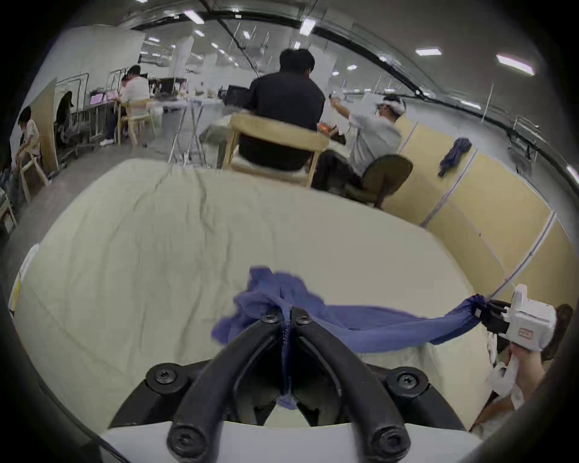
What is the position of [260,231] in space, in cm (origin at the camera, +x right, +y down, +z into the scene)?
(-7.5, -0.1, 44.2)

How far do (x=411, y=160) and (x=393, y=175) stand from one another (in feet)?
3.433

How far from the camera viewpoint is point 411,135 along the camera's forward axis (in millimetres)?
1643

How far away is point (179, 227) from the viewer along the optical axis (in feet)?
1.183

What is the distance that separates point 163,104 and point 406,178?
1.831 m

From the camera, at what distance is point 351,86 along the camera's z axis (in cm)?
469.3

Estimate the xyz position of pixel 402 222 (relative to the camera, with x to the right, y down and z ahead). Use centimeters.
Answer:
(67.1, -6.1, 87.6)

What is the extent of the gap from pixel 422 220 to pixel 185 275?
1975 mm

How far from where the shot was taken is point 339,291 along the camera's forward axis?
37.7cm

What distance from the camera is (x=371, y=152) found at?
43.50 inches

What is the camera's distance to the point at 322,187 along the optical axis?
5.388 ft

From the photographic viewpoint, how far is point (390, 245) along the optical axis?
619 mm

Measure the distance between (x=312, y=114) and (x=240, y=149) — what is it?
0.429 metres

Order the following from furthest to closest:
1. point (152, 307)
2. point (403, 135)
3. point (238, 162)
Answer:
point (403, 135) → point (238, 162) → point (152, 307)

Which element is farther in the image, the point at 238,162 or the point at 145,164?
the point at 238,162

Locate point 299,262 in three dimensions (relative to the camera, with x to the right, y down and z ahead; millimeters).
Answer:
(25, 72, 407)

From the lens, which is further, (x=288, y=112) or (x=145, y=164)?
(x=288, y=112)

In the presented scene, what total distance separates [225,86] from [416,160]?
7.196 metres

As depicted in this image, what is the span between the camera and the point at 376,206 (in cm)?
126.6

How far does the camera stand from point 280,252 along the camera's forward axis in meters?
0.411

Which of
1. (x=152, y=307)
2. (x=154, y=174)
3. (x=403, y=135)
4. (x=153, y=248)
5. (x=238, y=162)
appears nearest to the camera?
(x=152, y=307)

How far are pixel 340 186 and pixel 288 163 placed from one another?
25.58 inches

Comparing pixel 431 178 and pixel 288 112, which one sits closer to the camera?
pixel 288 112
